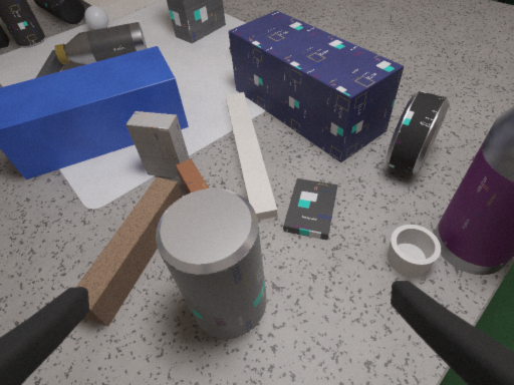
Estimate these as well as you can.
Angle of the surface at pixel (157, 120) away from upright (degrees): 90 deg
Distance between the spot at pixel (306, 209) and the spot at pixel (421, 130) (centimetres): 13.4 centimetres
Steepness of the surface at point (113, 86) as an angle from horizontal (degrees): 0 deg
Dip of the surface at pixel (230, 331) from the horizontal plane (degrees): 90 deg
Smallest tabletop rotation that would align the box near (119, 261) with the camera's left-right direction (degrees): 70 deg
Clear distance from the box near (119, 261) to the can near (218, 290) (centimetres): 6.0 centimetres
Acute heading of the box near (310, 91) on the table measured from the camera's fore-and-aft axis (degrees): 34 deg
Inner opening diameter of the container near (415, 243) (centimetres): 3.2 centimetres
